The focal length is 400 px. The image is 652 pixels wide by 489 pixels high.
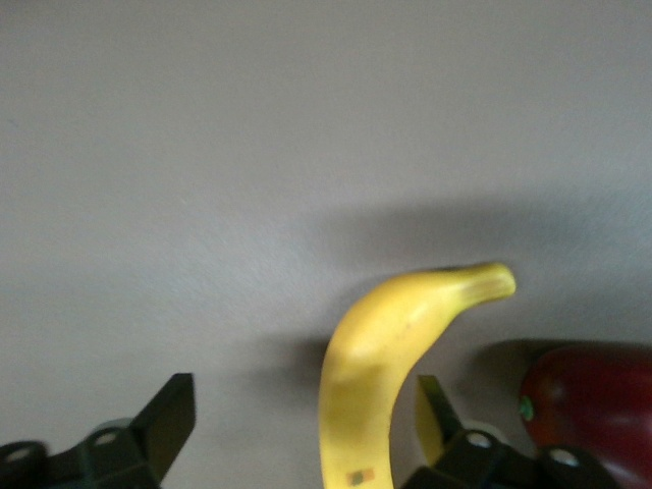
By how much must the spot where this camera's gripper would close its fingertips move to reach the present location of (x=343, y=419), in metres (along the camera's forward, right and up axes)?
(0.005, 0.017, -0.011)

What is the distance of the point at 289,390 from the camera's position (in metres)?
0.208

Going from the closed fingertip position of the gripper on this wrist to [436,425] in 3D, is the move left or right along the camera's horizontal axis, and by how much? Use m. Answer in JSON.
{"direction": "right", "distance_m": 0.043}

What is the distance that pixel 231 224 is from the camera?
211 mm

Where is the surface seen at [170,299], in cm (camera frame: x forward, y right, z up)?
(21.7, -8.7, -2.8)

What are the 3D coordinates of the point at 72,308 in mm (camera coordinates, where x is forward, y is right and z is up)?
(225, -147, -34)

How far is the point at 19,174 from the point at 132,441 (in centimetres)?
20.2

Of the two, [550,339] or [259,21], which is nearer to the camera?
[550,339]

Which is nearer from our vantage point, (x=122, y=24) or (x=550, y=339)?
(x=550, y=339)

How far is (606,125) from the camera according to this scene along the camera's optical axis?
18.6 cm

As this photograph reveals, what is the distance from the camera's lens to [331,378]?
0.176m

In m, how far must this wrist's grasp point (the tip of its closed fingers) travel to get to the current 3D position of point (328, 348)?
0.030

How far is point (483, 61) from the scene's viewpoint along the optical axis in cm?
19.4

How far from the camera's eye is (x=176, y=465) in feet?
0.711

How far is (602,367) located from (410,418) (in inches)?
3.57

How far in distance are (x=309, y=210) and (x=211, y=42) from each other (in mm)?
107

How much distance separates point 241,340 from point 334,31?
170 millimetres

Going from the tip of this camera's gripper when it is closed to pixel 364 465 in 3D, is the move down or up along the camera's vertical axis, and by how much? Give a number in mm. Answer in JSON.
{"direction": "down", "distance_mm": 29}

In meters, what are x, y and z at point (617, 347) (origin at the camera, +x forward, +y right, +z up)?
(0.158, 0.116, -0.040)

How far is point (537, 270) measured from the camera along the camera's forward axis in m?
0.190

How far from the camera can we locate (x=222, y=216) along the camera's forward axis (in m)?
0.212

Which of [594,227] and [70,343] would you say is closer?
[594,227]

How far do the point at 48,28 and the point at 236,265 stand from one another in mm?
177

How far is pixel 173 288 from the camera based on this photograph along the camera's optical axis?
216mm

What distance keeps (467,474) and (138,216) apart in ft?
0.662
